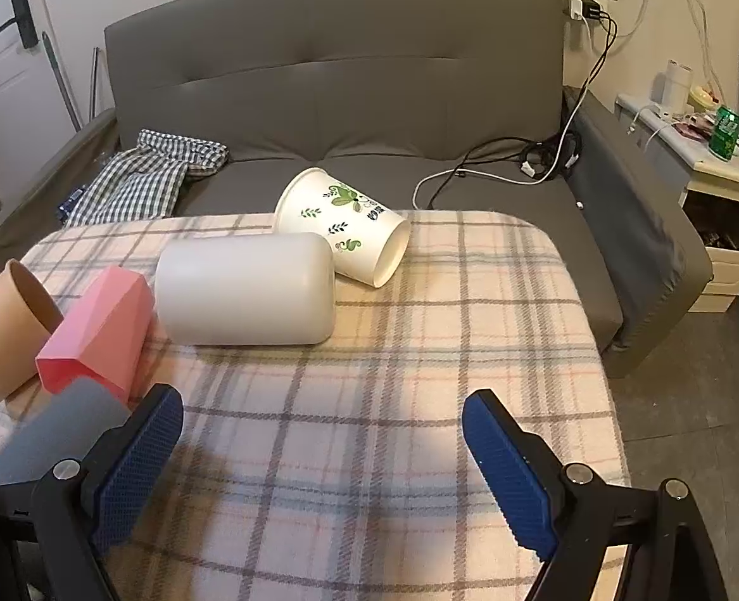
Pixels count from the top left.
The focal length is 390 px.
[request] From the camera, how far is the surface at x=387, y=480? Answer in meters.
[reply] The camera is 0.189m from the surface at x=387, y=480.
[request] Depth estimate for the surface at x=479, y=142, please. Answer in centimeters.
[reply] 81.4cm.
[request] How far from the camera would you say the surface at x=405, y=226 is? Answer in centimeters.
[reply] Looks like 27.3cm.
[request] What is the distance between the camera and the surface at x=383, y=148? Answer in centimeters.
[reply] The surface at x=383, y=148 sits about 85.2cm away.
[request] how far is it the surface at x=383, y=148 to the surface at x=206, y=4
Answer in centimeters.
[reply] Just about 55.9cm.
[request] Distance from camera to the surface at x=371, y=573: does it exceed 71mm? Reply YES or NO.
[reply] YES
